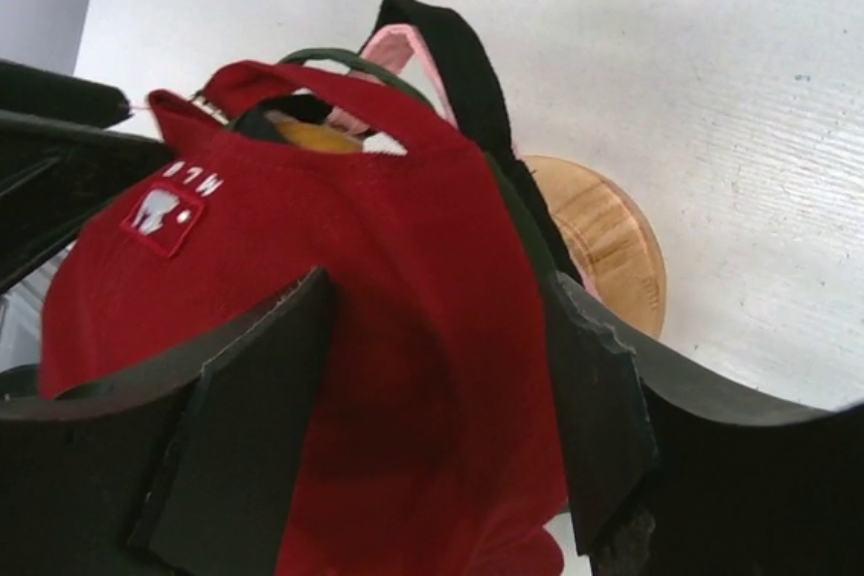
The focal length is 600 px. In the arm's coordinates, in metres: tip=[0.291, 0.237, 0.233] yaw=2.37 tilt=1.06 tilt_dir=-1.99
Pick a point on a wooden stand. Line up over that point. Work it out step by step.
Wooden stand: at (607, 233)
Where the gripper would land: (435, 285)
Offset right in the image ≈ -0.017 m, after correcting for the viewing angle (in raw pixels, the point is right of the landing spot)
Offset up in the image ≈ 0.023 m
Image right, in the arm's axes = (cos(yaw), sin(yaw)) = (cos(2.37), sin(2.37)) = (-0.717, 0.697)
Image up, in the arm's axes = (-sin(yaw), cos(yaw)) = (-0.697, -0.717)
Move = offset right × image right + offset up × image up = -0.017 × (-0.717, 0.697) + 0.023 × (-0.697, -0.717) = (-0.004, -0.028) m
Target = tip + move = (0.291, 0.237) + (-0.004, -0.028) = (0.287, 0.209) m
Distance to move = √((-0.004)² + (-0.028)²) = 0.028 m
Lined up before the move (within 0.02 m)? 0.028 ≥ 0.02, so no
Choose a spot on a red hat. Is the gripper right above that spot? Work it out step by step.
Red hat: at (432, 473)
Where the gripper would land: (435, 285)
Offset right in the image ≈ -0.002 m
Offset up in the image ≈ -0.047 m
Image right, in the arm's axes = (cos(yaw), sin(yaw)) = (cos(2.37), sin(2.37)) = (-0.717, 0.697)
Image up, in the arm's axes = (-sin(yaw), cos(yaw)) = (-0.697, -0.717)
Move = offset right × image right + offset up × image up = -0.002 × (-0.717, 0.697) + (-0.047) × (-0.697, -0.717) = (0.034, 0.032) m
Target = tip + move = (0.291, 0.237) + (0.034, 0.032) = (0.325, 0.269) m
Distance to move = √(0.034² + 0.032²) = 0.047 m
Lined up (within 0.02 m)? 0.047 ≥ 0.02, so no
